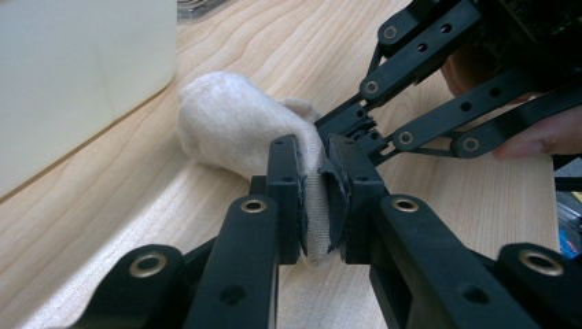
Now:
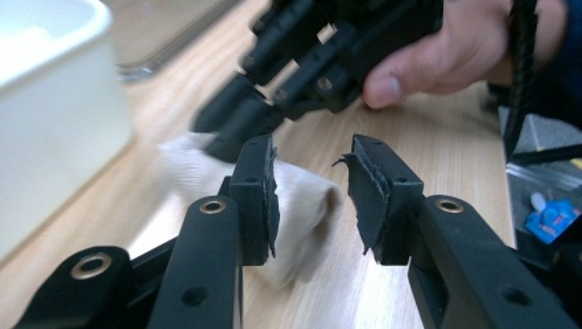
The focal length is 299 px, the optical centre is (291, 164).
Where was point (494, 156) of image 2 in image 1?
[540, 167]
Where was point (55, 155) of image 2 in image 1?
[97, 74]
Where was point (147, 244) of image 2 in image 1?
[178, 191]
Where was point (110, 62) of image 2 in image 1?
out of view
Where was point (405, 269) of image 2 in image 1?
hidden
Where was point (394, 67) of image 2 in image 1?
moved
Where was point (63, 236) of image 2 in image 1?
[90, 166]
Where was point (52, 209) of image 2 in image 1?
[82, 135]
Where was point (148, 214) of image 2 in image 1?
[182, 160]
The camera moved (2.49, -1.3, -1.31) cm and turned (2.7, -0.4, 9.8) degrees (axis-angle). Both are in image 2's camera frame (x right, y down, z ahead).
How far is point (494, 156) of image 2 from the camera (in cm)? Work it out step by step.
Match in image 1: (540, 167)
Lens distortion: small
With the camera's turn undone = (540, 167) rotated by (-2.7, 0.4, -9.8) degrees = (541, 138)
Parallax in x = 541 - 494 = 47 px
Pixels from centre = 541 - 291 = 250 px
Depth = (focal length · move right - pixels from centre · move ahead) / parallax = (299 · 2.49 - 250 · (-1.31)) / 47 = (744.51 - (-327.5)) / 47 = 1072.01 / 47 = 22.8 cm
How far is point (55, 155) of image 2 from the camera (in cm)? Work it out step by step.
Match in image 1: (97, 74)
Lens distortion: small
With the camera's turn undone = (97, 74) rotated by (-2.7, 0.4, -9.8) degrees = (91, 123)
Parallax in x = 91 - 55 = 36 px
Pixels from centre = 91 - 291 = -200 px
Depth = (focal length · move right - pixels from centre · move ahead) / parallax = (299 · 2.49 - (-200) · (-1.31)) / 36 = (744.51 - 262) / 36 = 482.51 / 36 = 13.4 cm
